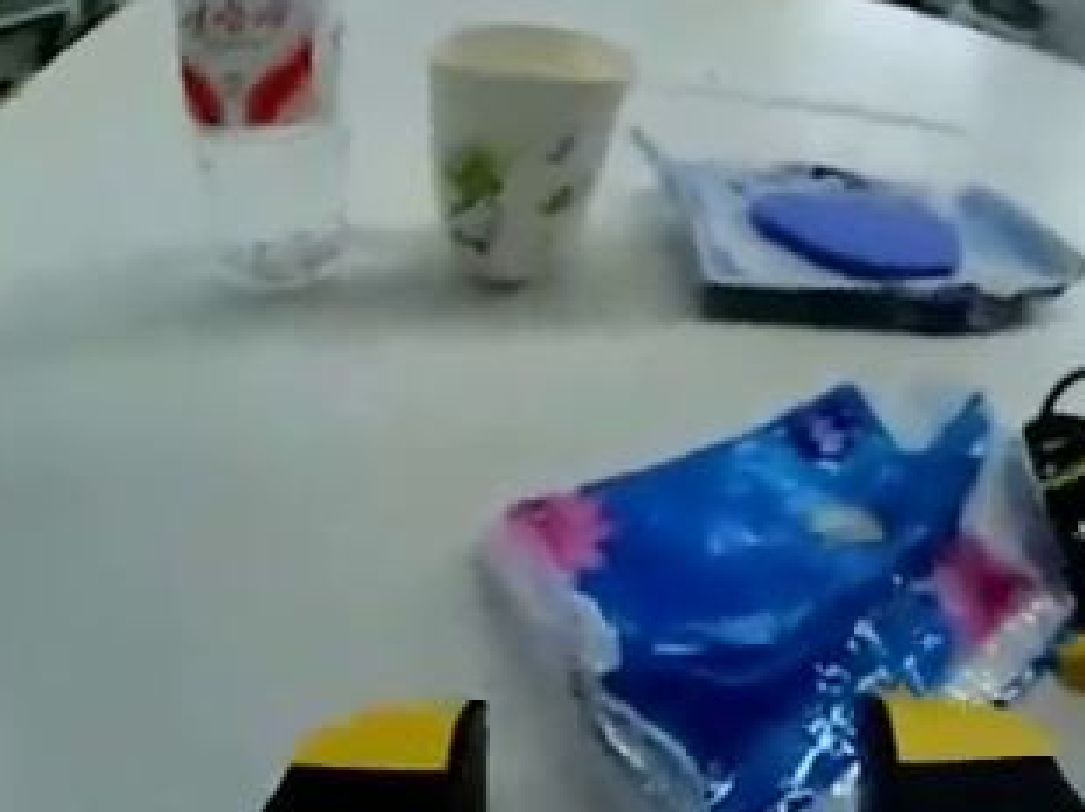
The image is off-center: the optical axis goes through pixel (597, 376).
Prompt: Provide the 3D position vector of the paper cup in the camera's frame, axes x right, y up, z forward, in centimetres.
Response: (-3.8, 8.8, 21.0)

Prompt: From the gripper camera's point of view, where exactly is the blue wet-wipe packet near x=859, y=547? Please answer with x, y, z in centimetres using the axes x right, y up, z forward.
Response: (5.2, -3.9, 17.5)

